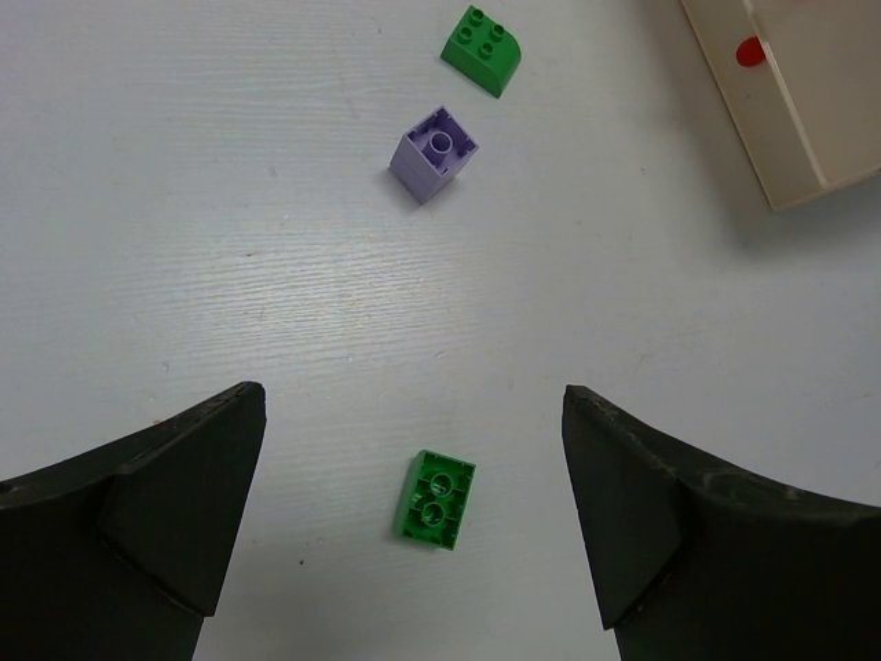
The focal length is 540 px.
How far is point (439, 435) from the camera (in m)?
0.318
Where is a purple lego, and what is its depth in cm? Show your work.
Pixel: (435, 150)
Edges: (400, 181), (460, 128)
Apparent span = sqrt((460 - 400)**2 + (181 - 128)**2) = 80 px
Physical span ~ 4.8 cm
Distance from the camera = focal length * physical span / apparent span = 540 * 4.8 / 80 = 32.4 cm
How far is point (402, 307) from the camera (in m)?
0.323
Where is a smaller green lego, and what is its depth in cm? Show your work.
Pixel: (482, 48)
Edges: (456, 30), (514, 72)
Apparent span = sqrt((514 - 456)**2 + (72 - 30)**2) = 72 px
Physical span ~ 4.7 cm
Distance from the camera = focal length * physical span / apparent span = 540 * 4.7 / 72 = 35.2 cm
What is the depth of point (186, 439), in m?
0.104
